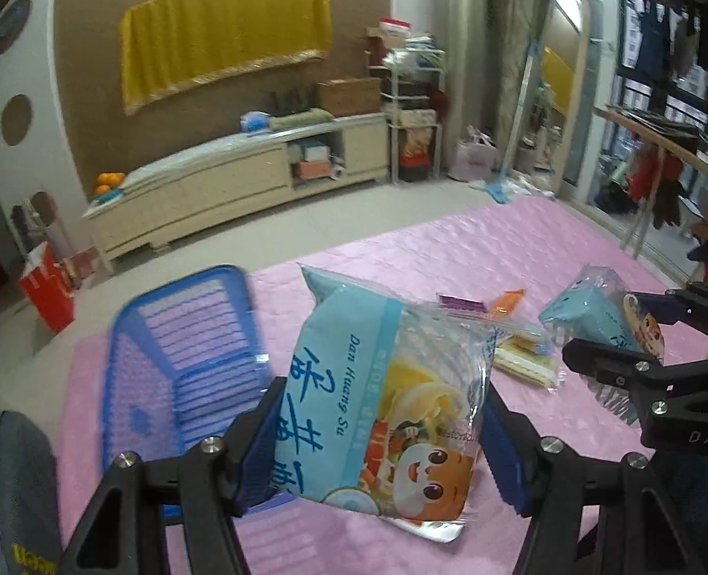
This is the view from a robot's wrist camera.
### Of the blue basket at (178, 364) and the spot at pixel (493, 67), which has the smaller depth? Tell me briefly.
The blue basket at (178, 364), by the look of it.

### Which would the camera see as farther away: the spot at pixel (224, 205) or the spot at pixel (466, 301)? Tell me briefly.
the spot at pixel (224, 205)

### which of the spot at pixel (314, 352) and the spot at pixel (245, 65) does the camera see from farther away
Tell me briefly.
That would be the spot at pixel (245, 65).

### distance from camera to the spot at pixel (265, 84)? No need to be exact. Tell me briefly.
Roughly 5 ft.

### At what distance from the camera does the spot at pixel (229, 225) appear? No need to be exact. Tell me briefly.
5 ft from the camera.

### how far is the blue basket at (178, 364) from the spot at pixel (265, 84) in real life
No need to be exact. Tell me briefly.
Just about 5 ft.

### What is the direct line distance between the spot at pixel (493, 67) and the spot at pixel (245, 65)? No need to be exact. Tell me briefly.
I'd say 5 ft.

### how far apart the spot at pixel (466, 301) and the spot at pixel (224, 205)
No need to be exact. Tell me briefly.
I'd say 4 ft.

